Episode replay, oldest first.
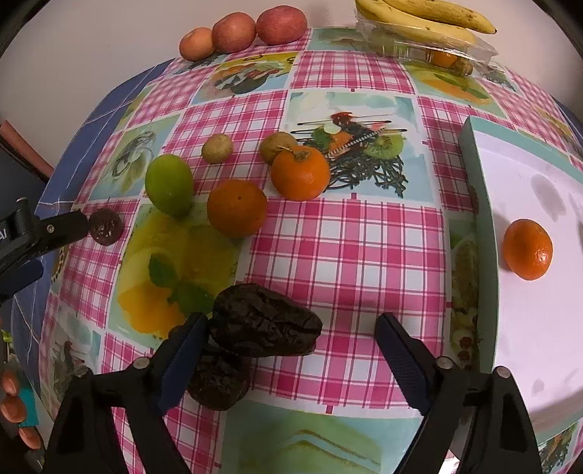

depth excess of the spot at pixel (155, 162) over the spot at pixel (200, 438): 5.0 cm
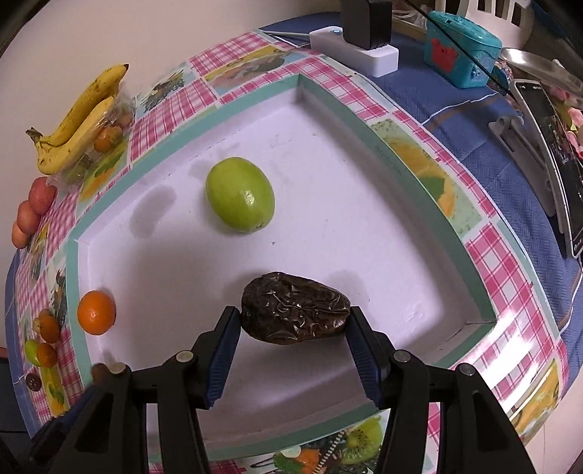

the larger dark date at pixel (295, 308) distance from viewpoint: 10.5 cm
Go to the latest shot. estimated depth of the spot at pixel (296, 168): 16.6 cm
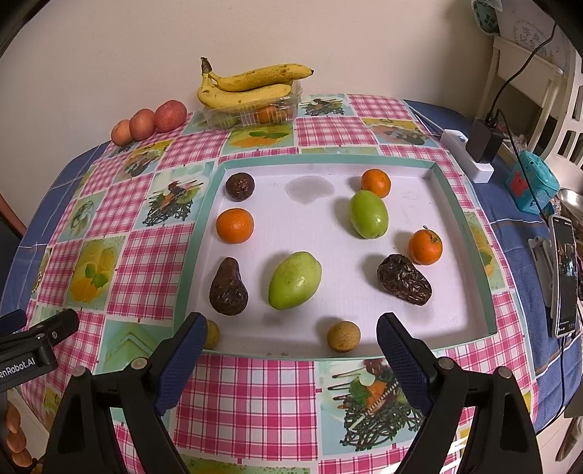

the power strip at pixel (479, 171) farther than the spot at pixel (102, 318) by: 6.6 cm
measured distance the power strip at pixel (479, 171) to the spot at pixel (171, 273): 45.6 cm
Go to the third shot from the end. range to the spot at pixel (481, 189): 10.7 cm
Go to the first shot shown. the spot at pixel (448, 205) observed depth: 13.2 cm
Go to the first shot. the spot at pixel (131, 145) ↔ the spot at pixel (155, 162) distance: 14.1 cm
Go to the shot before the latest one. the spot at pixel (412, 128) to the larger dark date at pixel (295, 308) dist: 17.2 cm
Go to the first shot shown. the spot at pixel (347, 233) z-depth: 13.7 cm
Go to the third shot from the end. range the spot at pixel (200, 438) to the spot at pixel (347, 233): 16.3 cm
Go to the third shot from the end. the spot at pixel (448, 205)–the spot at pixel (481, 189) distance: 2.8 cm
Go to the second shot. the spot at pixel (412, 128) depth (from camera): 16.5 cm
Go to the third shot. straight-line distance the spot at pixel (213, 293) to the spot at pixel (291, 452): 15.0 cm
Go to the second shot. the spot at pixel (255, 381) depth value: 12.0 cm
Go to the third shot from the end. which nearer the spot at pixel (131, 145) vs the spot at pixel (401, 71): the spot at pixel (401, 71)
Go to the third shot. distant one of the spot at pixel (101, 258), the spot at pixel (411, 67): the spot at pixel (411, 67)
